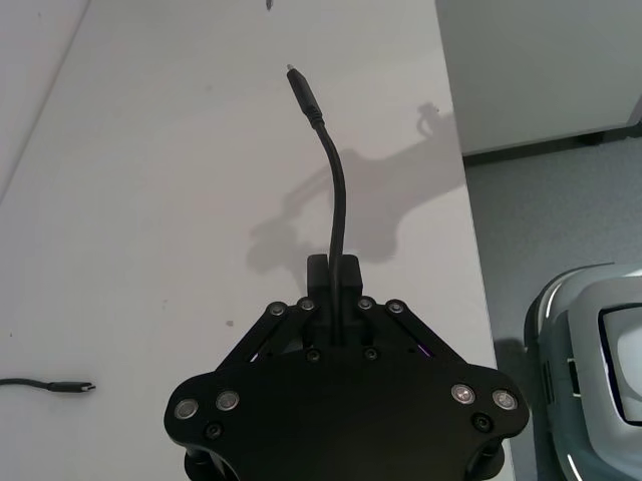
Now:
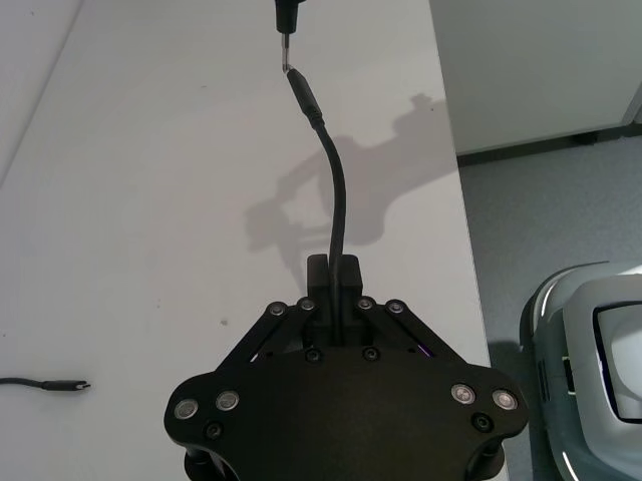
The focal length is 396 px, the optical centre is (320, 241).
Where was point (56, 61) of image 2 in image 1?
[62, 63]
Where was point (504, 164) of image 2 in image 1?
[508, 165]
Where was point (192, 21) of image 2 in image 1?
[196, 22]
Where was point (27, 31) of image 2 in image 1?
[33, 33]
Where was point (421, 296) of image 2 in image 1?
[426, 298]
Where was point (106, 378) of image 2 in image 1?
[111, 379]
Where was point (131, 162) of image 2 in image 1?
[136, 164]
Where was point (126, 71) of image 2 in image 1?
[131, 73]
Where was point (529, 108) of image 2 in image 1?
[534, 109]
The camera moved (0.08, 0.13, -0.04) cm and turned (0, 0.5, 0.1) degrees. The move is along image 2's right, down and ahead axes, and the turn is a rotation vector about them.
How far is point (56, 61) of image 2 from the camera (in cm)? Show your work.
Same point in image 1: (62, 63)
Lens distortion: small
With the camera's turn undone = (62, 63) rotated by (0, -0.5, -0.1) degrees = (57, 62)
Parallax in x = 57 − 56 = 1 px, too small to triangulate
Estimated depth ≈ 55.5 cm
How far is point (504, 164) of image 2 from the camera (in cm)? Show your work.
Same point in image 1: (508, 165)
Lens distortion: small
With the camera's turn undone = (508, 165) rotated by (0, -0.5, -0.1) degrees = (504, 165)
Parallax in y = 165 − 164 = 1 px, too small to triangulate
Estimated depth ≈ 107.5 cm
